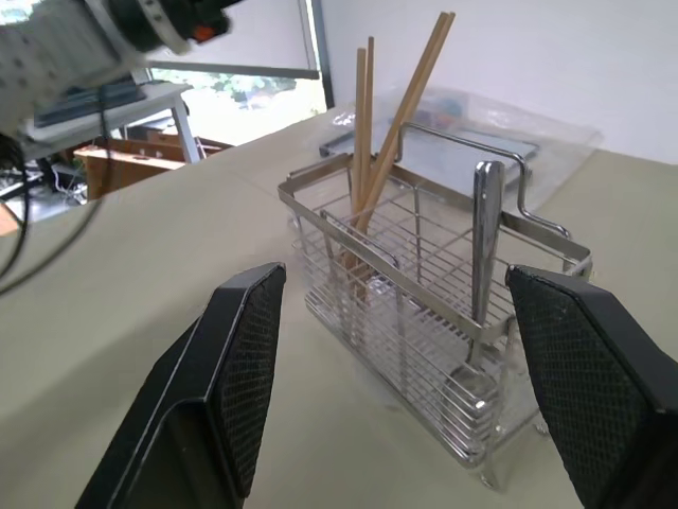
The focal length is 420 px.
[request] At what distance from the camera does pixel <20, 85> appear (mm)? Reply in plain English.
[reply] 283 mm.
[request] How far does the camera sit from pixel <66, 81> (mm)? Reply in plain English.
[reply] 296 mm.
[request] How far is pixel <69, 80> away from pixel <265, 395> (mm)? Reply in plain English.
[reply] Estimated: 317 mm.
[request] Pixel <66, 81> from pixel <20, 85>, distance (mm)? Reply in plain English.
[reply] About 28 mm apart.
